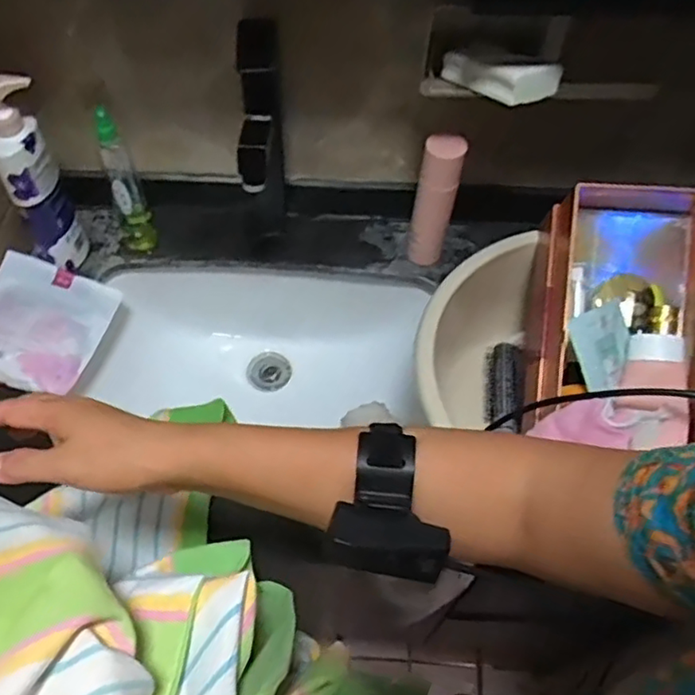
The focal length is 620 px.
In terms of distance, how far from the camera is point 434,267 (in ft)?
2.87

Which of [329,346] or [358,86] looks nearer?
[358,86]

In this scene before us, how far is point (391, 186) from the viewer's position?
0.89 m

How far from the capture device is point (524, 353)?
2.472 feet

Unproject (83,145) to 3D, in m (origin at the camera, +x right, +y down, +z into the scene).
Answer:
(-0.351, -0.265, 0.827)

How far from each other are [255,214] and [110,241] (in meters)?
0.21

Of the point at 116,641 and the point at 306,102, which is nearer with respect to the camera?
the point at 116,641

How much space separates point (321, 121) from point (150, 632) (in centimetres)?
65.0

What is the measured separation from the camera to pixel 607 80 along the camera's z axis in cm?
70.8

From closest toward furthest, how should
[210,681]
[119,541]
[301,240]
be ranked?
[210,681], [119,541], [301,240]

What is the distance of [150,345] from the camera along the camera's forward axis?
96.3 cm

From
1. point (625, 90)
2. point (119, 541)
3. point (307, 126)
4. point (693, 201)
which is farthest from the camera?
point (307, 126)

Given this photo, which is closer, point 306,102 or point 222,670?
point 222,670

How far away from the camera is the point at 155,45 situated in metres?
0.75

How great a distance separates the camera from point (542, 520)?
365mm

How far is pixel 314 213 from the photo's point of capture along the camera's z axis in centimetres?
90.1

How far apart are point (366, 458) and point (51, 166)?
603 mm

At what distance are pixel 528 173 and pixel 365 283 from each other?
0.829 ft

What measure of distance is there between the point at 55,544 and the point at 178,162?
25.50 inches

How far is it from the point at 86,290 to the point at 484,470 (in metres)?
0.63

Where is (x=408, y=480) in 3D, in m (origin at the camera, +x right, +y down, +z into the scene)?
(0.037, 0.081, 0.376)

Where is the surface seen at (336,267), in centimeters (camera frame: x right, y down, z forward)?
(-1.8, -10.6, 86.6)

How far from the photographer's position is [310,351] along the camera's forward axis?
963mm
